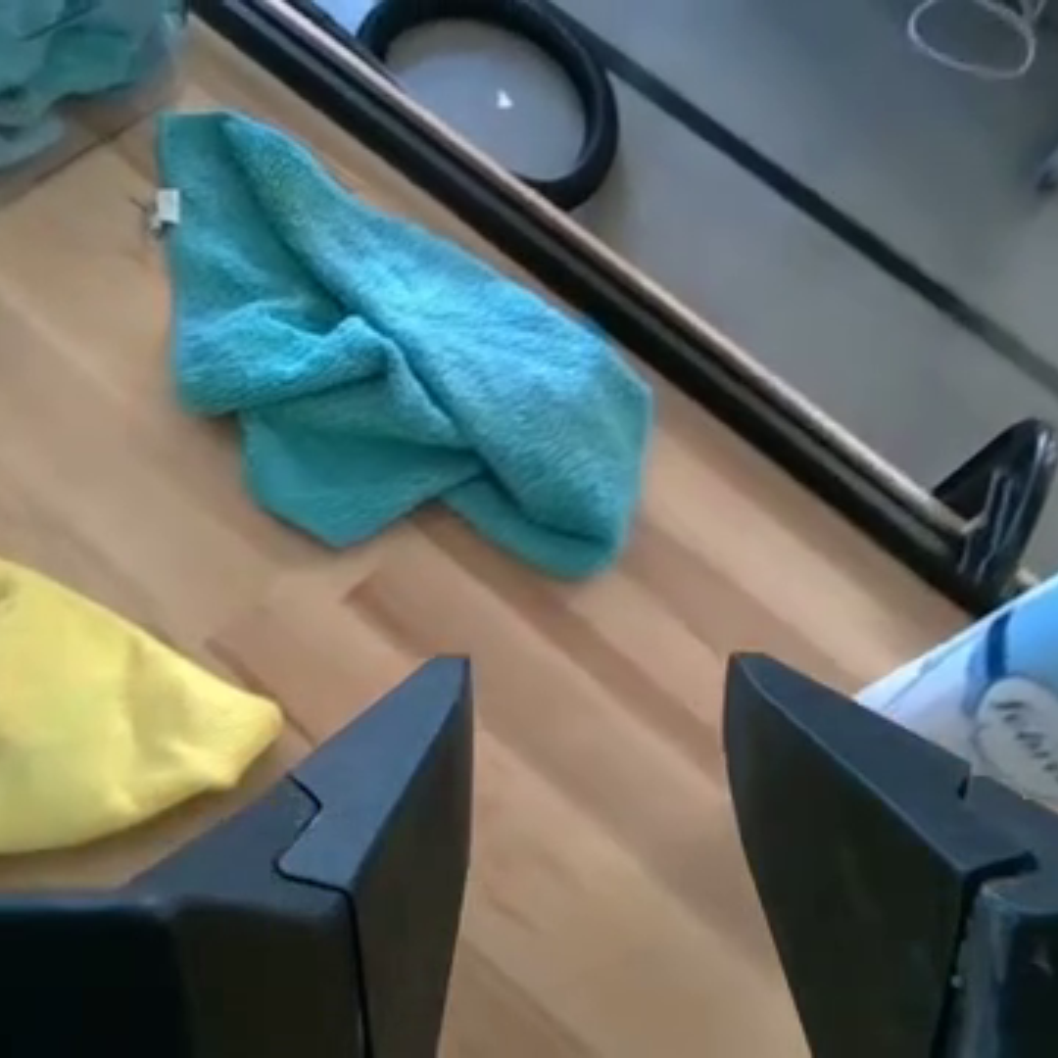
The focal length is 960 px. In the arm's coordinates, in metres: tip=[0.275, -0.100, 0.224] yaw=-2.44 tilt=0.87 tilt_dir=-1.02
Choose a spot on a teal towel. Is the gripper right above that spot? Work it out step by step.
Teal towel: at (404, 351)
Where the gripper would land: (429, 927)
Gap right in the image ≈ -0.022 m
Gap up in the image ≈ 0.214 m
Image right, in the arm's axes = (cos(yaw), sin(yaw)) = (cos(-2.44), sin(-2.44)) = (-0.764, -0.645)
Image up, in the arm's axes = (-sin(yaw), cos(yaw)) = (0.645, -0.764)
Move = gap right · image right + gap up · image up = -0.022 · (-0.764, -0.645) + 0.214 · (0.645, -0.764) = (0.155, -0.149) m
New position = tip + move = (0.275, -0.100) + (0.155, -0.149) = (0.430, -0.249) m
Distance to move = √(0.155² + (-0.149)²) = 0.215 m
Lined up (within 0.02 m)? 0.215 ≥ 0.02, so no
